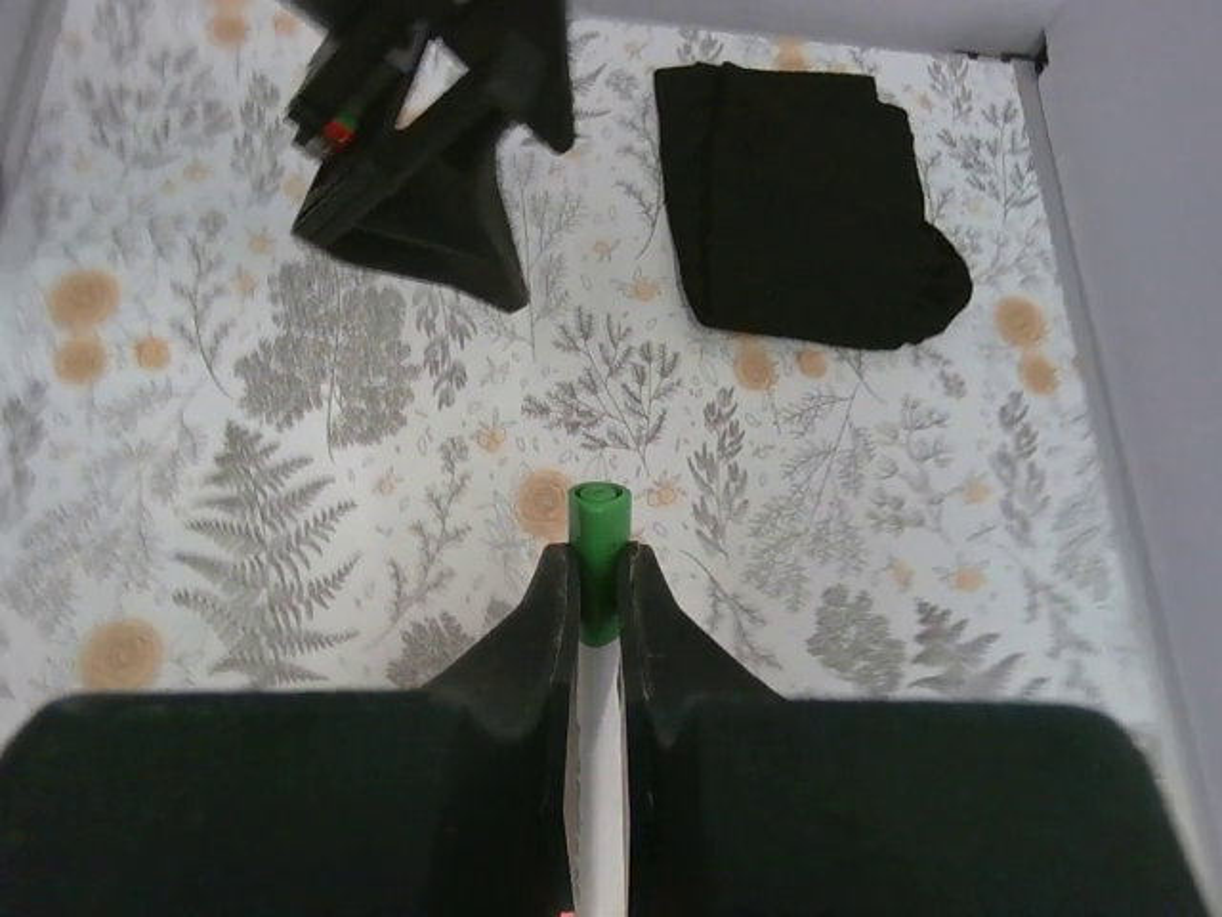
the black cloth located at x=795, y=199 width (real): 178 mm.
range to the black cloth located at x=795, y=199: 507 mm.
